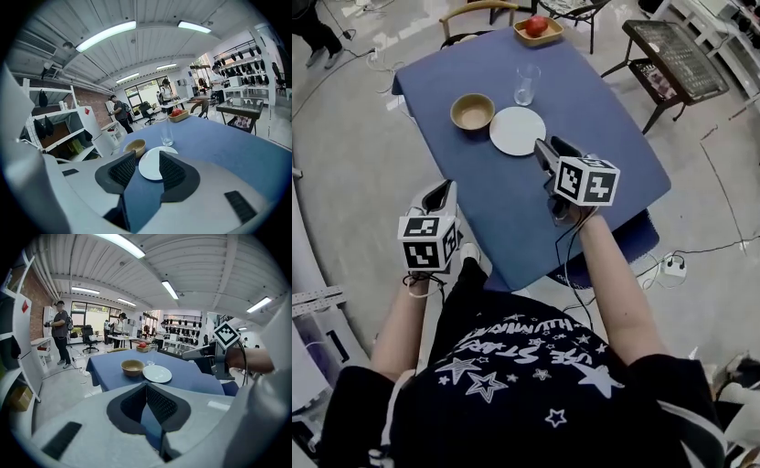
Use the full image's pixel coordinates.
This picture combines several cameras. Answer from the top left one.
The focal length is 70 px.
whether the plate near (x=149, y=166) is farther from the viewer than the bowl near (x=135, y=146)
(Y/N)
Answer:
N
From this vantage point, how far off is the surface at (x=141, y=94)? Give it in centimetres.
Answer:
474.4 centimetres
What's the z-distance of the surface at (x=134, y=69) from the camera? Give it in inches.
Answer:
115.1 inches
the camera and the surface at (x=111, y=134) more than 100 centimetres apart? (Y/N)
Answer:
Y
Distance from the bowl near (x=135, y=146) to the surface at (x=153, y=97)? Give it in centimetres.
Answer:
480.8 centimetres
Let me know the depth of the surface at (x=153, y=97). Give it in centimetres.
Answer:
487.8 centimetres
